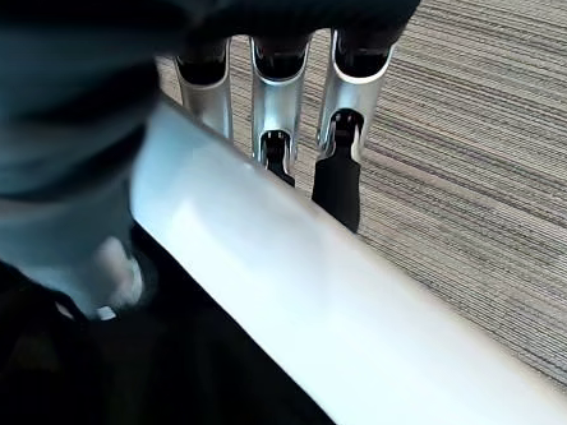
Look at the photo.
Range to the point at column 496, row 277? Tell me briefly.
The estimated depth of the point at column 496, row 277 from the camera is 50.9 cm.
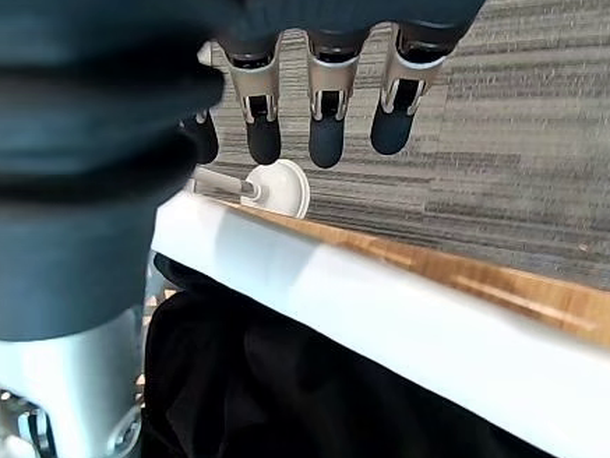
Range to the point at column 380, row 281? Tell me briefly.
The estimated depth of the point at column 380, row 281 from the camera is 8.1 cm.
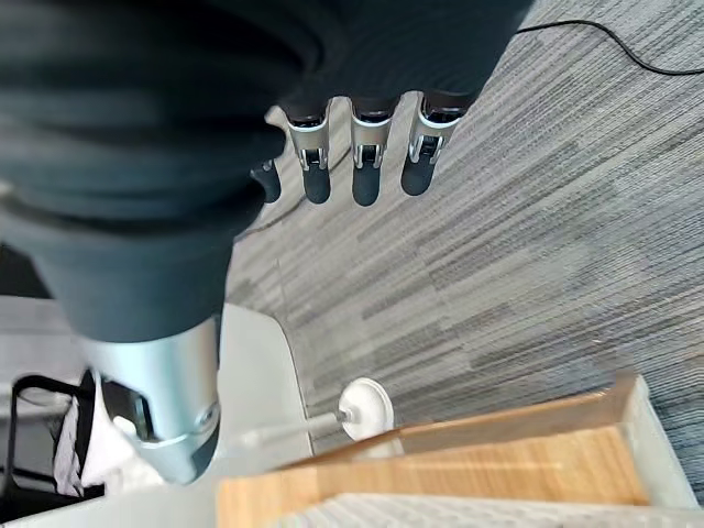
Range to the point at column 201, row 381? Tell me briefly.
The estimated depth of the point at column 201, row 381 from the camera is 6.6 cm.
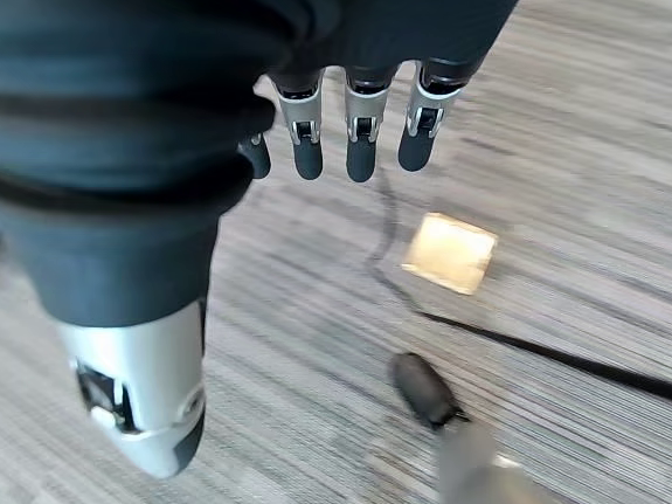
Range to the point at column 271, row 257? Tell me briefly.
The estimated depth of the point at column 271, row 257 from the camera is 68.1 cm.
